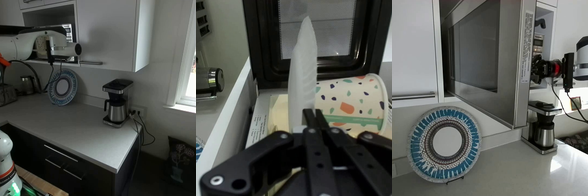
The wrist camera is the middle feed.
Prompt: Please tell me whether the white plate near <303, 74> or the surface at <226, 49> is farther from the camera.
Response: The surface at <226, 49>.

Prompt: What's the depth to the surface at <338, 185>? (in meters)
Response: 0.086 m.

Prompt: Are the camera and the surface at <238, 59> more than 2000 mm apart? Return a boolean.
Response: False

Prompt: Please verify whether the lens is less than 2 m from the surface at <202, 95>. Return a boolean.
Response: True

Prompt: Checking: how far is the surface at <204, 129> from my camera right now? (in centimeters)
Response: 86.1 cm.

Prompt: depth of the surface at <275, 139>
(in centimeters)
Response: 11.6 cm.

